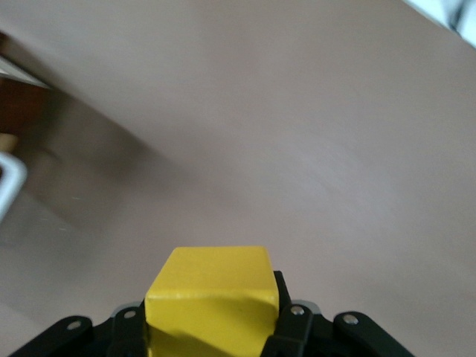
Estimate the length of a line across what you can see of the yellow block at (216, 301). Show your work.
Real span ≈ 5.0 cm
Edges: (145, 301), (278, 301)
Span in the image = 278 - 145 = 133 px
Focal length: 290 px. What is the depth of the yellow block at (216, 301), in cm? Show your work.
Distance from the camera = focal length * real span / span in the image = 290 * 5.0 / 133 = 10.9 cm
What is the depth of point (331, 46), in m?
0.41
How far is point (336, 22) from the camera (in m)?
0.41
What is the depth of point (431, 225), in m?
0.44
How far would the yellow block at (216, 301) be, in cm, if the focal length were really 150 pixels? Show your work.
Distance from the camera = focal length * real span / span in the image = 150 * 5.0 / 133 = 5.6 cm
